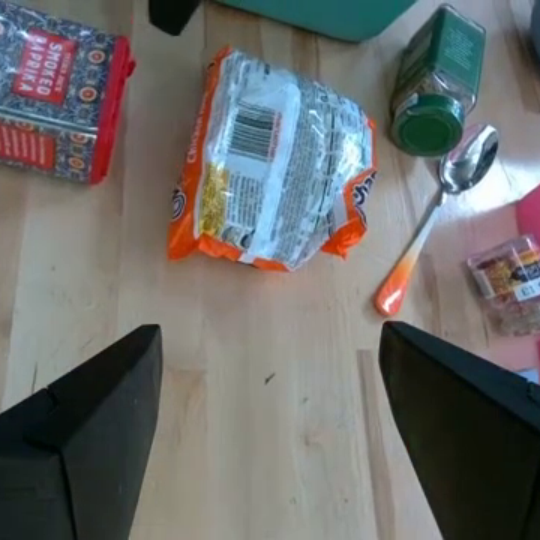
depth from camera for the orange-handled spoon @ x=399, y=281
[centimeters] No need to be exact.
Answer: 30 centimeters.
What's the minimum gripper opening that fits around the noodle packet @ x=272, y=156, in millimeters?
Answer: 103 millimeters.
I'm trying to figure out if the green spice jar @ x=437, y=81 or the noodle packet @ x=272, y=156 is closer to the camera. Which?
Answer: The noodle packet.
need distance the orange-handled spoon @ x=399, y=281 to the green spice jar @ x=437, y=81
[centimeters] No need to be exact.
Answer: 13 centimeters.
